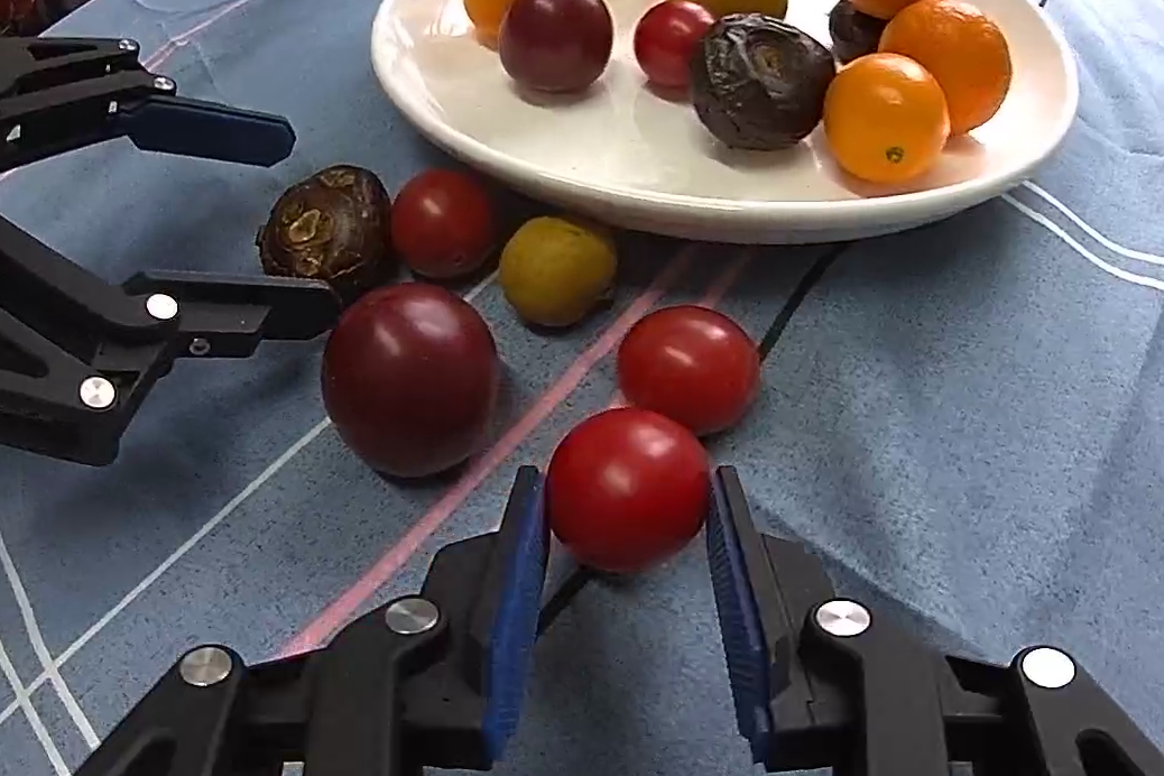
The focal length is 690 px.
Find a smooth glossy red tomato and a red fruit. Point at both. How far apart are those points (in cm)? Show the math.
Smooth glossy red tomato: at (441, 224), depth ≈ 17.1 cm
Red fruit: at (409, 377), depth ≈ 12.7 cm
Offset across the image ≈ 3.5 cm
Depth offset = 17.1 − 12.7 = 4.4 cm
Straight-line distance = √(offset across the image² + depth offset²) = √(3.5² + 4.4²) = 5.6 cm
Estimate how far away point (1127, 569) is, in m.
0.125
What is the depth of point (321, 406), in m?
0.159
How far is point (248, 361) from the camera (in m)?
0.166
